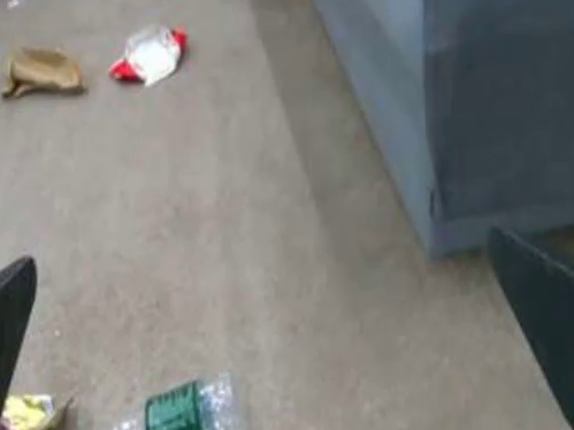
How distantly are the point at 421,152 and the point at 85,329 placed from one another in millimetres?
425

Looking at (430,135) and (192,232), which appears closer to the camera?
(430,135)

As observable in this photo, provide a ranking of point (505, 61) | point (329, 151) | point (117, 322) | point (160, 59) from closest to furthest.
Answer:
point (505, 61) → point (117, 322) → point (329, 151) → point (160, 59)

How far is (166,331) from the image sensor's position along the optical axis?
670mm

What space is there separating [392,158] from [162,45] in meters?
0.533

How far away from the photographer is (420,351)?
0.623 metres

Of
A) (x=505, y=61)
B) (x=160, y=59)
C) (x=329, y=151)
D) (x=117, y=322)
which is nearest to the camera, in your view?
(x=505, y=61)

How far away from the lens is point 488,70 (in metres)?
0.511

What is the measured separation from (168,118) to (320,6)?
0.310 m

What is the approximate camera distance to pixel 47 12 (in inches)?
52.63

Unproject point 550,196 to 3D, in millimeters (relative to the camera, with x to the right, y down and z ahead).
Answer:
(254, -14, 587)

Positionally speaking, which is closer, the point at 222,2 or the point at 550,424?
the point at 550,424

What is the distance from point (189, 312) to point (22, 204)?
356mm

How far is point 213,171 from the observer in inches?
33.78

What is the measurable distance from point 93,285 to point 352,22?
0.441 m

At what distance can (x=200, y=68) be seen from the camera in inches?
41.89

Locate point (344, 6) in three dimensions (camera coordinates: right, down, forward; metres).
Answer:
(0.080, -0.224, 0.822)

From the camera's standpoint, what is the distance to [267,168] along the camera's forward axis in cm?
85.2

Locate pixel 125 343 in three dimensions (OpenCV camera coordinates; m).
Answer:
(-0.193, 0.115, 0.665)

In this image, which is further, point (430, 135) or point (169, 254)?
point (169, 254)

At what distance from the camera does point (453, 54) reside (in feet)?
1.651

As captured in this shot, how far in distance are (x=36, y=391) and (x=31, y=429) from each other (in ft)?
0.228

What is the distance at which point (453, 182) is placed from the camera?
562 mm
